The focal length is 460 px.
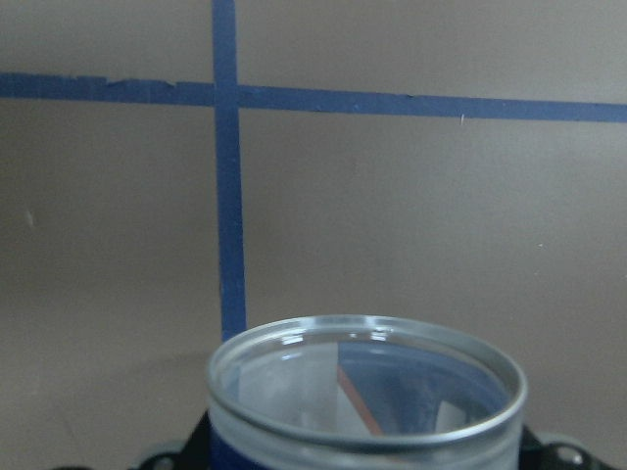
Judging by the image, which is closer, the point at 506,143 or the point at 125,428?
the point at 125,428

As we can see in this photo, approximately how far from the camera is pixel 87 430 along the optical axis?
0.17m

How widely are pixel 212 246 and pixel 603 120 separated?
0.20 meters

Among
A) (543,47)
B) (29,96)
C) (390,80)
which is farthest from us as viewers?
(543,47)

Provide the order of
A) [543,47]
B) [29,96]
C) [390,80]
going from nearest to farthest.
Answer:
[29,96] < [390,80] < [543,47]

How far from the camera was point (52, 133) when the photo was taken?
0.17 meters

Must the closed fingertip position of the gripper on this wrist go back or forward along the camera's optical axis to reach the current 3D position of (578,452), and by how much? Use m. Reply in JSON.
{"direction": "back", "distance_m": 0.057}

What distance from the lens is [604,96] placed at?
0.763 ft

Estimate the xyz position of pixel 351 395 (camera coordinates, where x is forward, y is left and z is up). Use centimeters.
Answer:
(18.0, -1.4, -6.3)

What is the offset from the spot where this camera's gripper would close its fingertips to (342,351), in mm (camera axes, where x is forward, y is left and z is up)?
(28, 1, 10)

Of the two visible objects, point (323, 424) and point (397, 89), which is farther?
point (397, 89)

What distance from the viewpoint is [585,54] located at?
0.760 feet

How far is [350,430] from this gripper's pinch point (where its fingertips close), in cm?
2.0

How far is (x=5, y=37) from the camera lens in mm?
171

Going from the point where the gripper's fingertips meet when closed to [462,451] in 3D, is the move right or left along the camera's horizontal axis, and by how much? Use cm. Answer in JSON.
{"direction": "right", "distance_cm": 3.3}

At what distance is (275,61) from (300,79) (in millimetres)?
13

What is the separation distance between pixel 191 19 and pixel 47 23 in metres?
0.05

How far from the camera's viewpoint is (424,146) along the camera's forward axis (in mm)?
208

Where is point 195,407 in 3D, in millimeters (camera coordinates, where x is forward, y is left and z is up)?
(178, 47, -67)

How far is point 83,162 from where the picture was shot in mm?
174

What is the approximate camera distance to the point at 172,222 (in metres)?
0.18

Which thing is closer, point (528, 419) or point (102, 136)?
point (102, 136)

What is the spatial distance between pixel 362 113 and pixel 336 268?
7.0 centimetres

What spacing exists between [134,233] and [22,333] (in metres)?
0.05

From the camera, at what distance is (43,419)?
0.17m

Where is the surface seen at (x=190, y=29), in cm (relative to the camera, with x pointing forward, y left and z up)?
(18.7, 5.1, 8.5)

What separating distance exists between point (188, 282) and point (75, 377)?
0.05 meters
